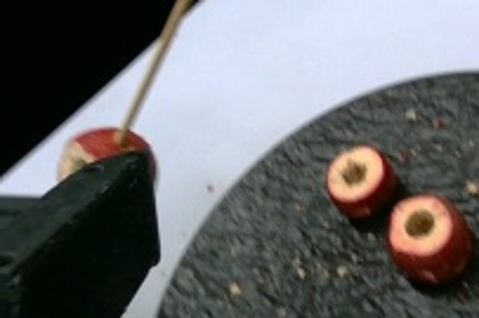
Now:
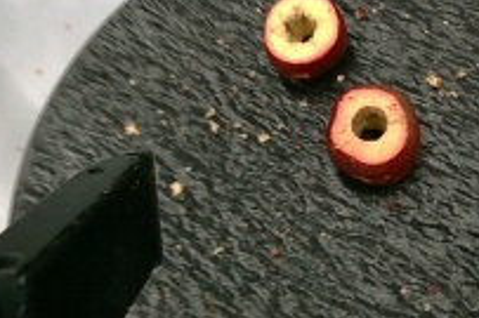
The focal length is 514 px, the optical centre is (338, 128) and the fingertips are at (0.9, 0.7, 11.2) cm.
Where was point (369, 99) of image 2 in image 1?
[415, 205]
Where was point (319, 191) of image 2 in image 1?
[396, 302]
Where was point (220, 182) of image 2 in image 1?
[311, 317]
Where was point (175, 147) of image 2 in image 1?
[271, 297]
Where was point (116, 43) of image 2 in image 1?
[219, 227]
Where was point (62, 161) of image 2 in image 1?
out of view
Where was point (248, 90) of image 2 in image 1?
[325, 238]
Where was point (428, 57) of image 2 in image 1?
[464, 173]
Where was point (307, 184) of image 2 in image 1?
[385, 299]
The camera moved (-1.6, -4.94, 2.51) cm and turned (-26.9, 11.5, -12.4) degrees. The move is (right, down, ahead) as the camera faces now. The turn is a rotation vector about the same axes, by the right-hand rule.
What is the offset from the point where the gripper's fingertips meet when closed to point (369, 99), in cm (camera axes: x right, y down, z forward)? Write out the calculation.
Same point in image 1: (415, 205)
Lens distortion: small
With the camera's turn undone = (415, 205) rotated by (26.9, -11.5, 12.4) degrees = (319, -37)
Parallax in y = -37 - 99 = -136 px
Pixels from centre = -37 - 128 = -165 px
Depth = (focal length * move down - pixels from centre * move ahead) / parallax = (514 * (-4.94) - (-165) * 2.51) / (-136) = (-2539.16 - (-414.15)) / (-136) = -2125.01 / (-136) = 15.6 cm
Right of the camera = (x - centre x) * depth / focal length = (369 - 338) * 15.6 / 514 = 0.9 cm
Down from the camera = (y - centre y) * depth / focal length = (99 - 128) * 15.6 / 514 = -0.9 cm
Offset = (right, down, depth) - fingertips = (0.9, -0.9, 15.6) - (0.9, 0.7, 11.2) = (0.0, -1.6, 4.4) cm
Between the fingers? no
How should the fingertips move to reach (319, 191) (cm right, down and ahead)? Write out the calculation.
Same point in image 1: (396, 302)
Lens distortion: small
With the camera's turn undone = (396, 302) rotated by (26.9, -11.5, 12.4) degrees = (280, 52)
Parallax in y = 52 - 191 = -139 px
Pixels from centre = 52 - 128 = -76 px
Depth = (focal length * move down - pixels from centre * move ahead) / parallax = (514 * (-4.94) - (-76) * 2.51) / (-139) = (-2539.16 - (-190.76)) / (-139) = -2348.4 / (-139) = 16.9 cm
Right of the camera = (x - centre x) * depth / focal length = (319 - 338) * 16.9 / 514 = -0.6 cm
Down from the camera = (y - centre y) * depth / focal length = (191 - 128) * 16.9 / 514 = 2.1 cm
Offset = (right, down, depth) - fingertips = (-0.6, 2.1, 16.9) - (0.9, 0.7, 11.2) = (-1.5, 1.4, 5.7) cm
Between the fingers? no
